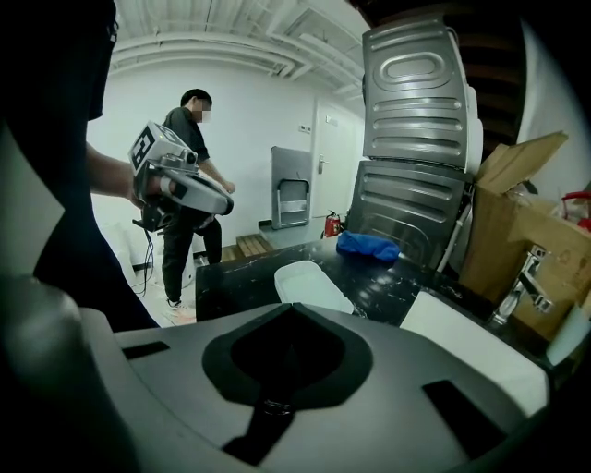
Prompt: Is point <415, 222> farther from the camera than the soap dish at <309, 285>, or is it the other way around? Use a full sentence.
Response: Comparing how far point <415, 222> and the soap dish at <309, 285> are from the camera, the farther is point <415, 222>.

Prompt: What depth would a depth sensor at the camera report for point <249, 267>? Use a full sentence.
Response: Measured from the camera, point <249, 267> is 10.6 in away.

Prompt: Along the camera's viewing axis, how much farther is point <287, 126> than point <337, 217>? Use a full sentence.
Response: Subtracting the depth of point <337, 217> from that of point <287, 126> gives 20.8 in.

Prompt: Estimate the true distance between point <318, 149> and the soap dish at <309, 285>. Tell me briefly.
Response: Straight-line distance, point <318, 149> to the soap dish at <309, 285>: 94.8 in.

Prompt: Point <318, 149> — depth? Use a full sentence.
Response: Relative to the camera, point <318, 149> sits at a depth of 82.1 in.

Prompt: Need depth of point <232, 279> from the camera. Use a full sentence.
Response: From where the picture was taken, point <232, 279> is about 9.1 in away.

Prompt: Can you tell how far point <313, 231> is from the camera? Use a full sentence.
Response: From the viewpoint of this photo, point <313, 231> is 80.0 in away.

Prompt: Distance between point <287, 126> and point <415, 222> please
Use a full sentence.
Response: The Euclidean distance from point <287, 126> to point <415, 222> measures 79.2 in.

